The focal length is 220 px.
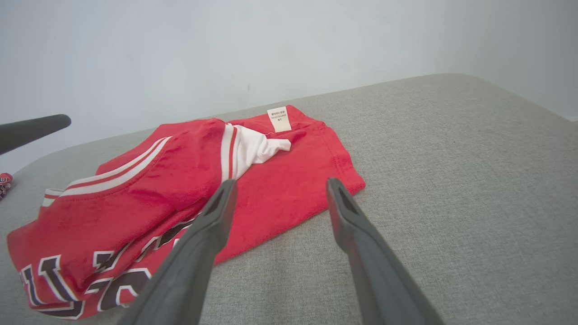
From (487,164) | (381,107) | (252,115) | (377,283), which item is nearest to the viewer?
(377,283)

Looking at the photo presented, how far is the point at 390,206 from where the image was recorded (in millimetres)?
193

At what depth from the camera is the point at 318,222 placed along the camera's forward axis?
0.639 feet

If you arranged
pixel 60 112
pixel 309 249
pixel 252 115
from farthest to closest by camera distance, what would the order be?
pixel 60 112, pixel 252 115, pixel 309 249

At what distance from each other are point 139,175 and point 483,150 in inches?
13.54

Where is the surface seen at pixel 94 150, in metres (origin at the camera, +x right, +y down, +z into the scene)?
(-0.376, -0.054, 0.415)

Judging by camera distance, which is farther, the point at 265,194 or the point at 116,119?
the point at 116,119

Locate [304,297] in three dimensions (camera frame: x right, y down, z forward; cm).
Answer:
(1.1, 8.5, 15.7)

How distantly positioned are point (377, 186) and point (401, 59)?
481 mm

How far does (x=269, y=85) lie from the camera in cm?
57.7

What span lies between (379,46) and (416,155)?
41.5 cm

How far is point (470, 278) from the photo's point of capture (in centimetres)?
14.5

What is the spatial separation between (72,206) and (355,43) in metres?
0.588

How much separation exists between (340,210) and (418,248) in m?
0.113

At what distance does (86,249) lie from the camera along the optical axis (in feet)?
0.538

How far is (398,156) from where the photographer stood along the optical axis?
236 mm

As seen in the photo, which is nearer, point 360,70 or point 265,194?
point 265,194

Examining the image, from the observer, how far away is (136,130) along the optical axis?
0.654m

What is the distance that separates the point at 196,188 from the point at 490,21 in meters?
0.716

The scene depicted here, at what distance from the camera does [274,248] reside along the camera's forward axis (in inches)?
7.30

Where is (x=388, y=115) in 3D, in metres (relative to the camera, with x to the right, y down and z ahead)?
(0.137, -0.087, 0.305)

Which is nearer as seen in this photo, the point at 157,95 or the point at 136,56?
the point at 136,56

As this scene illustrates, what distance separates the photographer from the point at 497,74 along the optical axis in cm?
54.7
